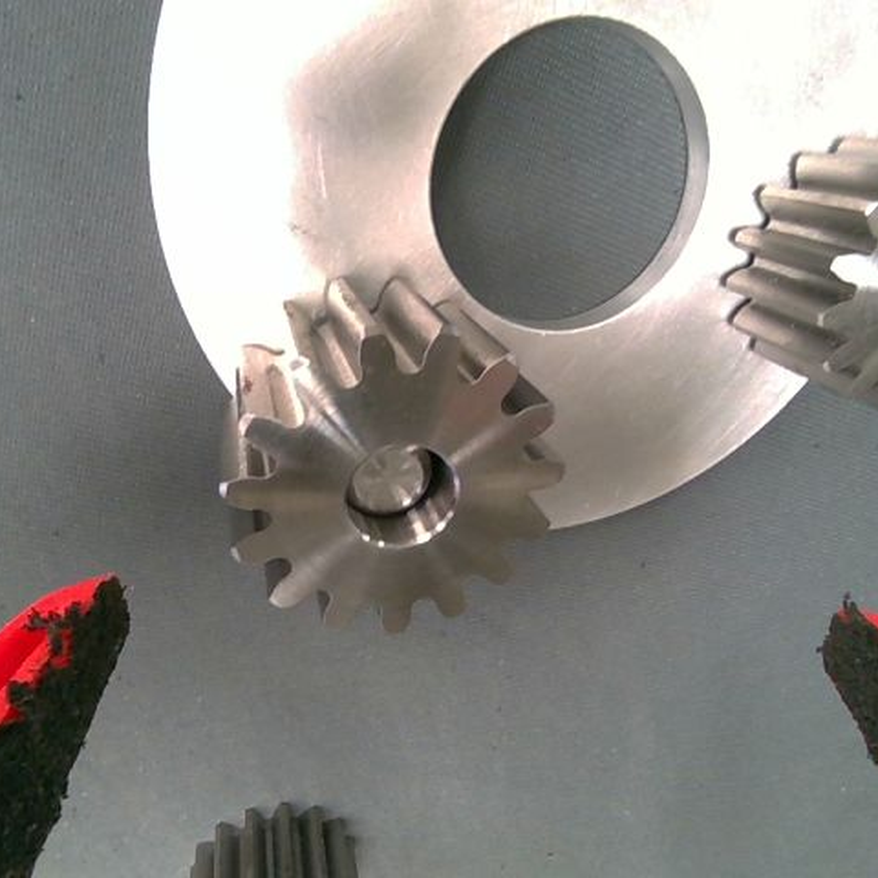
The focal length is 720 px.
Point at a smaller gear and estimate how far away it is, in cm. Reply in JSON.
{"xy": [286, 845], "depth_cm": 17.5}
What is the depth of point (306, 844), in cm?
17.7
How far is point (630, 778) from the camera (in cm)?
20.6
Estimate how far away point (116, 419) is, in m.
0.13
